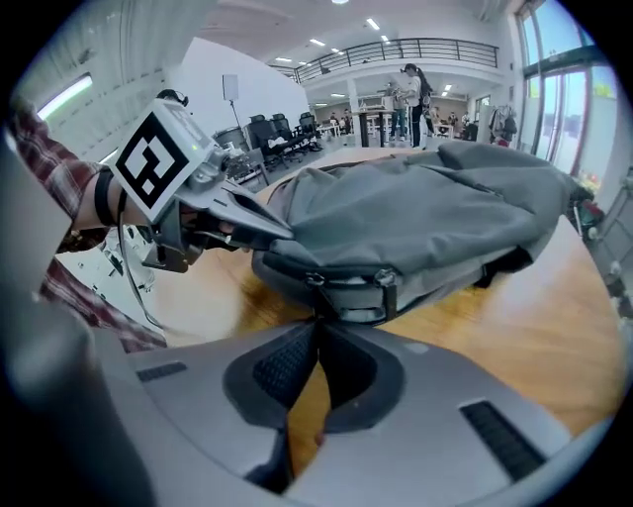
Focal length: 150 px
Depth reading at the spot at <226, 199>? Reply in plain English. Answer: The camera sees the spot at <226, 199> at a depth of 13.3 centimetres.
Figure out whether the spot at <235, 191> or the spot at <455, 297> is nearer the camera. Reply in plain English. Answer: In the depth comparison of the spot at <455, 297> and the spot at <235, 191>, the closer one is the spot at <455, 297>.
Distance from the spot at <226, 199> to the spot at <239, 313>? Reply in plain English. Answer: Measured in 3D, the distance from the spot at <239, 313> to the spot at <226, 199> is 13.7 centimetres.
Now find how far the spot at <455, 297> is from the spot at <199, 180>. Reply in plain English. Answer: The Euclidean distance from the spot at <199, 180> to the spot at <455, 297> measures 26.6 centimetres.
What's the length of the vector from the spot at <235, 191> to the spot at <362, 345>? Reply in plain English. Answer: Taking depth into account, the spot at <235, 191> and the spot at <362, 345> are 19.2 centimetres apart.
